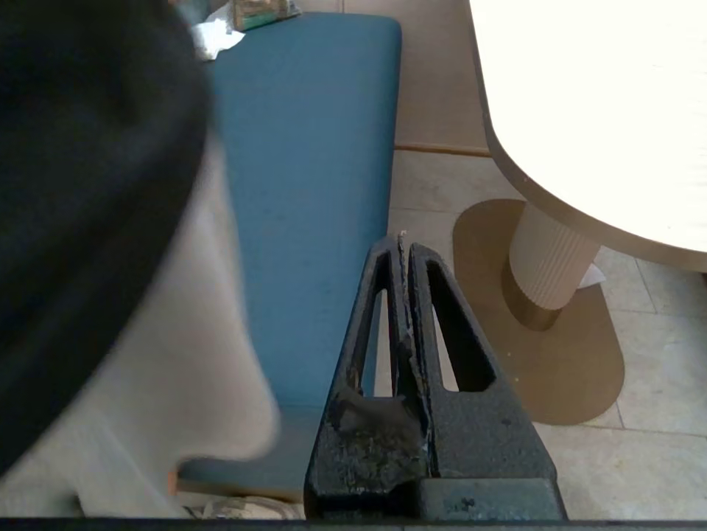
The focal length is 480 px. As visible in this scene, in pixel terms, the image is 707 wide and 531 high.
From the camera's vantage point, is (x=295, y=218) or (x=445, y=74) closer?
(x=295, y=218)

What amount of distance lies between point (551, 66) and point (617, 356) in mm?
805

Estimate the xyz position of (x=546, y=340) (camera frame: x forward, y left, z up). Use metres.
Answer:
(1.093, -0.444, -0.172)

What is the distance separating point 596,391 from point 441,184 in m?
0.73

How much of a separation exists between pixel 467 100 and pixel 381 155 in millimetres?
725

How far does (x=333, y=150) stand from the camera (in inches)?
33.78

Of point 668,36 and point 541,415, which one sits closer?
point 668,36

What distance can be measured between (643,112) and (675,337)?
935 mm

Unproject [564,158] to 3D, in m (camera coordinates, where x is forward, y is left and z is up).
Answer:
(0.390, -0.173, 0.088)

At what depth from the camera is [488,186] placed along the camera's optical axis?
4.779 feet

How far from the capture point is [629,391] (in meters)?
1.06

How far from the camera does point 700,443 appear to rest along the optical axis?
0.99 meters

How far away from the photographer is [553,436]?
984 millimetres

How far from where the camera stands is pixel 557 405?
0.99m

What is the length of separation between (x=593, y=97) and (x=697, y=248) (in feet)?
0.68

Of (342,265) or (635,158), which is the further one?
(342,265)

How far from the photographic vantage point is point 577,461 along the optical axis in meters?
0.95

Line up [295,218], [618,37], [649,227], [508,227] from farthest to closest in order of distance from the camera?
[508,227]
[295,218]
[618,37]
[649,227]

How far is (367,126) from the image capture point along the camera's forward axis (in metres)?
0.91

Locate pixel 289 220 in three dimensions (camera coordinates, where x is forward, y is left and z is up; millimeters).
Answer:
(734, 99, 70)

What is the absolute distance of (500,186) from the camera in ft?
4.76

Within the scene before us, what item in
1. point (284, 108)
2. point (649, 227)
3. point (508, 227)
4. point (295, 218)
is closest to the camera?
point (649, 227)

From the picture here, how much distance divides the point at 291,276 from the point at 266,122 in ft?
1.30
